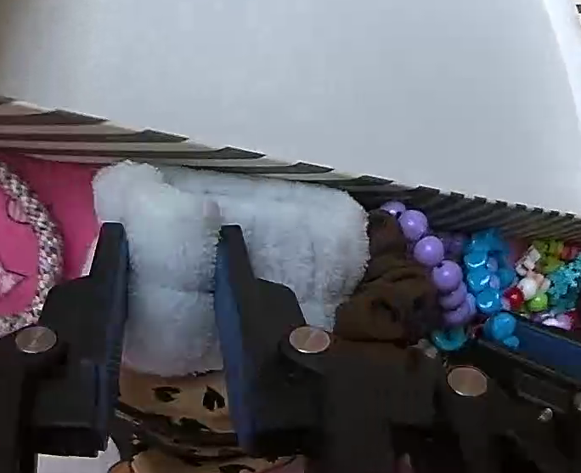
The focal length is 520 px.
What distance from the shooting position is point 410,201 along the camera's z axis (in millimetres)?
161

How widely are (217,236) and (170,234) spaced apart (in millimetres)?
11

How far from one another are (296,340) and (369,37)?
0.162 meters

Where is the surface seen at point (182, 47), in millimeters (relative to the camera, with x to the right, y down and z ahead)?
(-36, -65, 169)

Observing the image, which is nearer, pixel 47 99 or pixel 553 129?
pixel 47 99

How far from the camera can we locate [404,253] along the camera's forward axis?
146mm

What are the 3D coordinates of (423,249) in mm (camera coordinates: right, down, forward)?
(38, 5, 147)

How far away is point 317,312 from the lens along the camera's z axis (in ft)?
0.431

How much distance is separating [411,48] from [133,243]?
164 millimetres

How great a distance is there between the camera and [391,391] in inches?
3.15

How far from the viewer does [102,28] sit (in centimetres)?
15.7

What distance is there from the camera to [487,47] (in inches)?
9.86

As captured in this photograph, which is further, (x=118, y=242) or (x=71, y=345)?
(x=118, y=242)

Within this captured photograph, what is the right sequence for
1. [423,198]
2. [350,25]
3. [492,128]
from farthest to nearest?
[492,128] > [350,25] > [423,198]

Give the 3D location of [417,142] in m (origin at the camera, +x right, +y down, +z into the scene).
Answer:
(0.052, -0.036, 0.207)

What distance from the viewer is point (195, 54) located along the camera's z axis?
0.171 m

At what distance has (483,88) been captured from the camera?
0.238 m

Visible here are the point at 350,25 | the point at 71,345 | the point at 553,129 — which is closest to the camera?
the point at 71,345

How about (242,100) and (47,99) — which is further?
(242,100)

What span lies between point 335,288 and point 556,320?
4.90 inches

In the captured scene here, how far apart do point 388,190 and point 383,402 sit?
87mm

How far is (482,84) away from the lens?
0.239 meters
